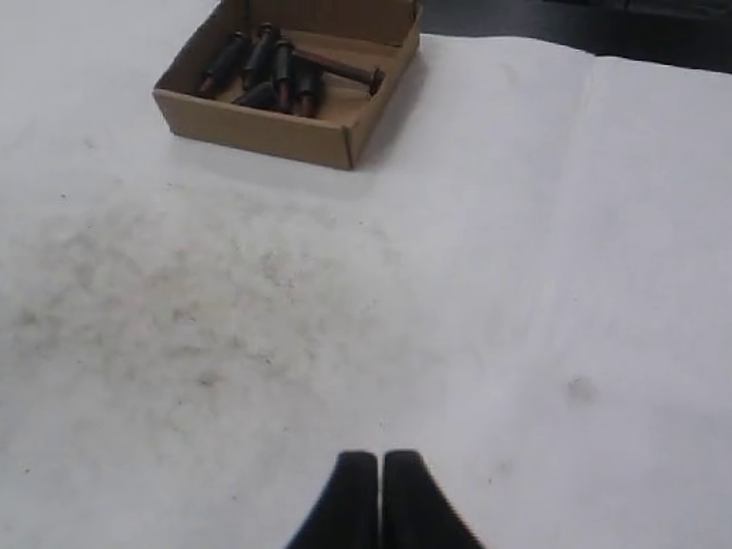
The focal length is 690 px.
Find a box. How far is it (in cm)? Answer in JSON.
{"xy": [259, 125], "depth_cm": 48.9}
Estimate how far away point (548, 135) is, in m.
0.504
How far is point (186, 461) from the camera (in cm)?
37.6
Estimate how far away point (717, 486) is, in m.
0.348
